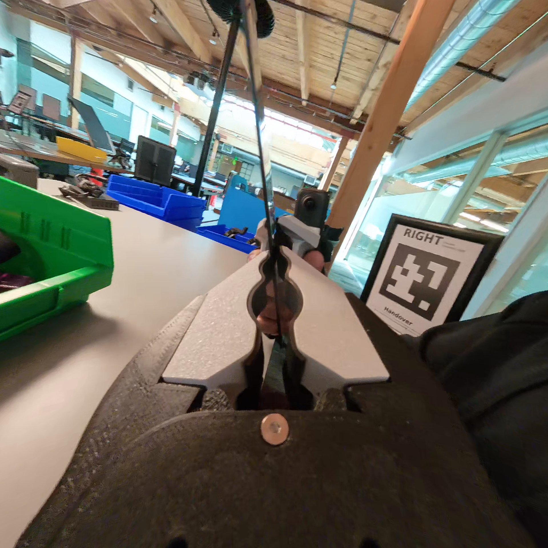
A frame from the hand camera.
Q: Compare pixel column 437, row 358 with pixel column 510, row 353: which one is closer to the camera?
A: pixel column 510, row 353
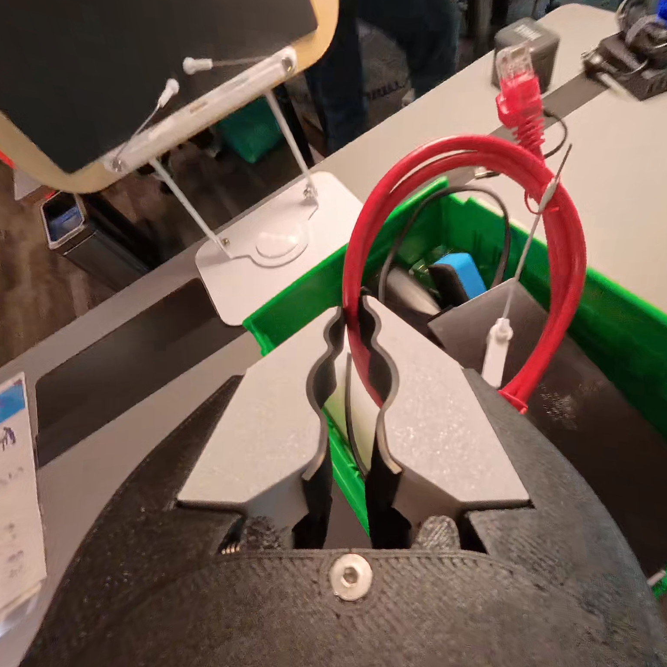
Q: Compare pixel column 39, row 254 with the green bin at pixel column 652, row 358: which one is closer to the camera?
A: green bin at pixel column 652, row 358
